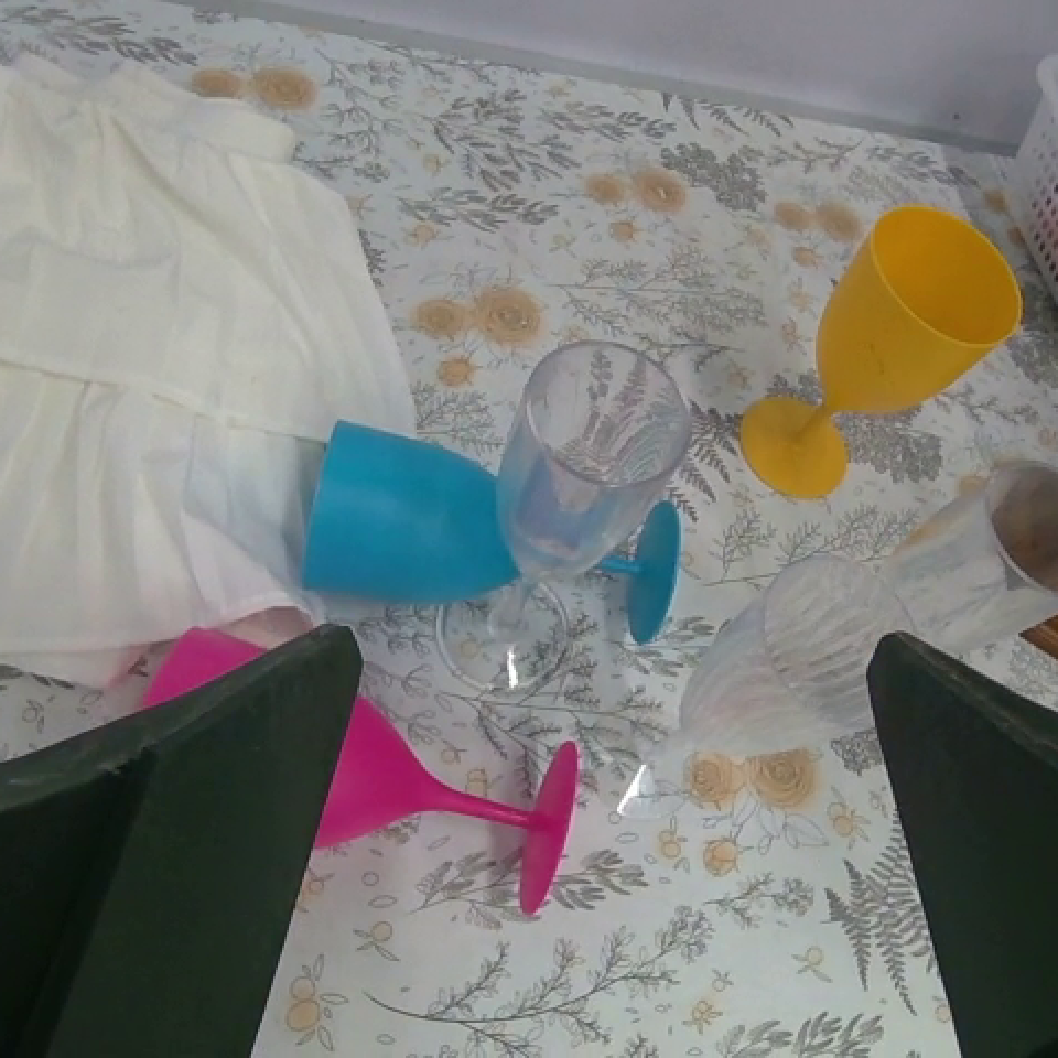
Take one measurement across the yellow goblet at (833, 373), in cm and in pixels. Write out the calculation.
Physical size ~ 18.0 cm
Endpoints: (743, 452), (986, 240)
Size in the image = sqrt((986 - 743)**2 + (452 - 240)**2) = 322 px
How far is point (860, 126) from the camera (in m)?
0.726
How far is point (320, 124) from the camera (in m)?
0.552
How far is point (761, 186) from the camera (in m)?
0.649
